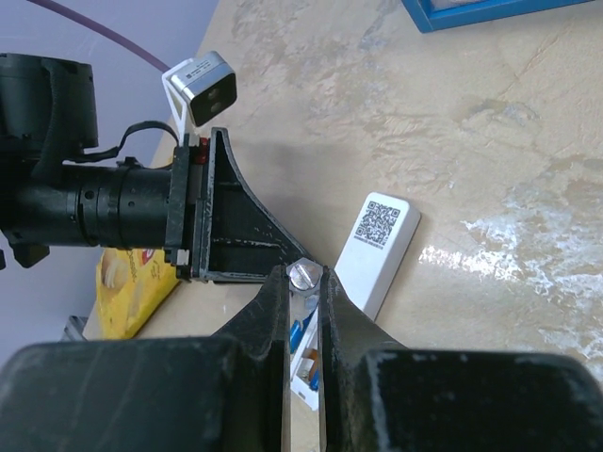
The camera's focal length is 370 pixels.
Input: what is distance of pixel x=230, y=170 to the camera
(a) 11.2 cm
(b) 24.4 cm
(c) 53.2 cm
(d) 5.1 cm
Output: (b)
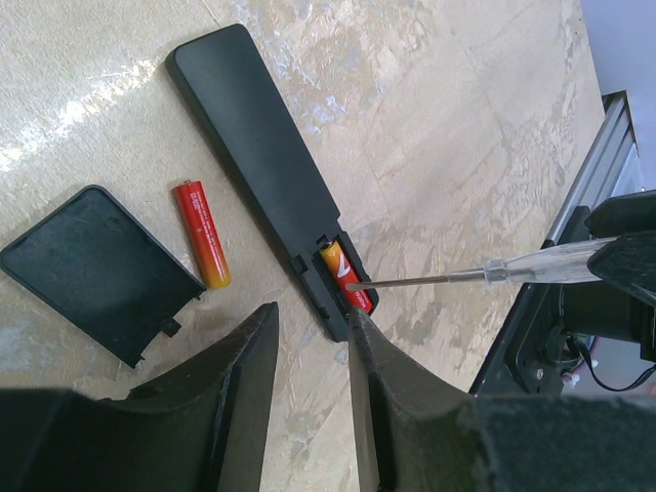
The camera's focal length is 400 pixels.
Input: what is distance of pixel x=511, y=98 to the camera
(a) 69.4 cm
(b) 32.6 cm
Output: (b)
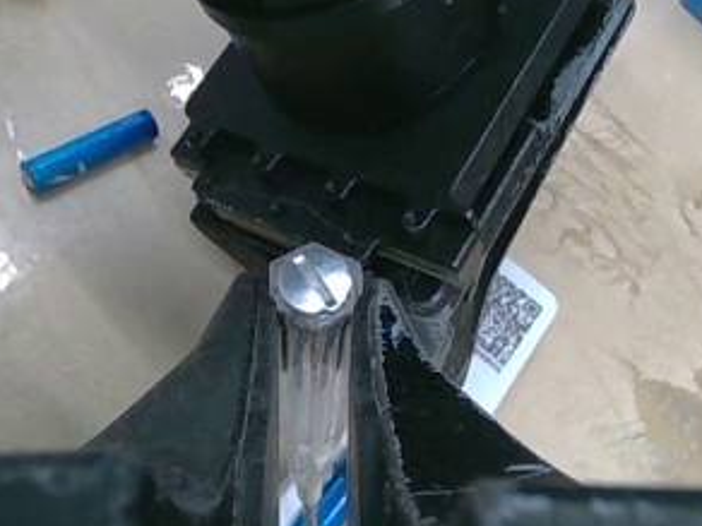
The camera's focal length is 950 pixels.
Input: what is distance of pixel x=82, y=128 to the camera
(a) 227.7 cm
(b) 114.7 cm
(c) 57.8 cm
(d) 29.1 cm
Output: (d)
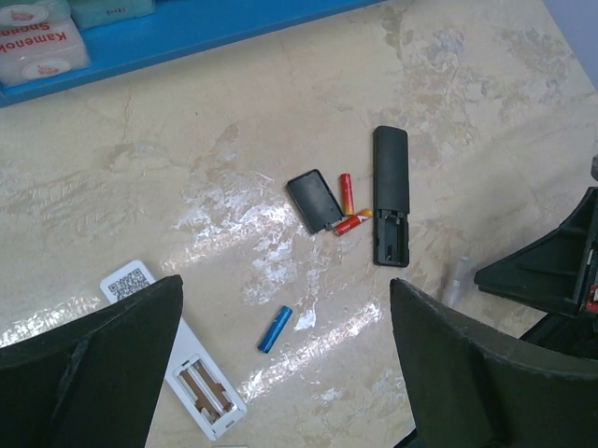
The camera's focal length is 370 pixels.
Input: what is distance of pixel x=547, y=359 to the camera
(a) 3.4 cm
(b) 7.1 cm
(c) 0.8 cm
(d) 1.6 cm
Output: (b)
